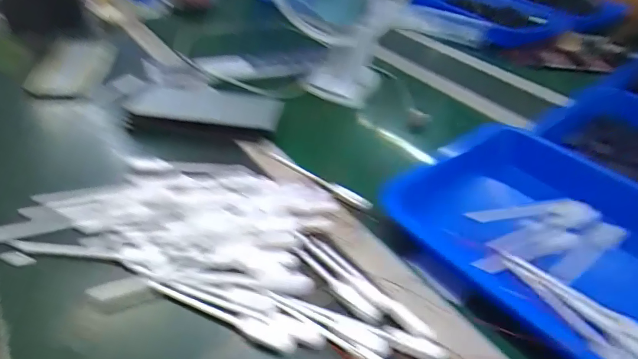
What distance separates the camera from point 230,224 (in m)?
0.430

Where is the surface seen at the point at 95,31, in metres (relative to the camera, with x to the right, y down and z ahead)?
(-0.442, -0.293, 0.820)

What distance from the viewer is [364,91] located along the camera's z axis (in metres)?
0.718

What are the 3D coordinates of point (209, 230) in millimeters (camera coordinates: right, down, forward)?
(-112, 52, 425)

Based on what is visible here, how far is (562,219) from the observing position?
1.573ft

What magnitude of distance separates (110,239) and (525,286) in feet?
1.361

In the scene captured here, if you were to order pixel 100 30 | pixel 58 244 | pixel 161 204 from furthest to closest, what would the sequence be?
pixel 100 30 > pixel 161 204 > pixel 58 244

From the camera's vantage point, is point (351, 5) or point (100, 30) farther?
point (100, 30)

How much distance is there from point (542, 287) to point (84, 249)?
1.470 feet

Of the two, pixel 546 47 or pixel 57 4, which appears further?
pixel 546 47

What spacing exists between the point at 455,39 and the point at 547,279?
0.709 meters

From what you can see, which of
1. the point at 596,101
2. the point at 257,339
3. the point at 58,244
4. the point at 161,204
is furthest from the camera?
the point at 596,101

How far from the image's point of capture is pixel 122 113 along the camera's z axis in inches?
22.48

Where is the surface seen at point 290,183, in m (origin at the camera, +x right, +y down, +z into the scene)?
(-0.034, 0.005, 0.487)

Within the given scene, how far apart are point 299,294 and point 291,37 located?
0.598 metres

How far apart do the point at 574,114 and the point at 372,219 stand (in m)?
0.395

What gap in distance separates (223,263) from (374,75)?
0.505 metres

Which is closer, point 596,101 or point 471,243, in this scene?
point 471,243

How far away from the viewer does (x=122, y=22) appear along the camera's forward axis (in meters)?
0.855

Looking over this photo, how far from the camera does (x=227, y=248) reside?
1.348 feet

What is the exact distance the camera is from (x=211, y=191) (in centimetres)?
46.7

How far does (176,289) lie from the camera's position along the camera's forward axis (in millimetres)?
378

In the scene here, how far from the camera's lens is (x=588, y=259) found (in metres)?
0.434
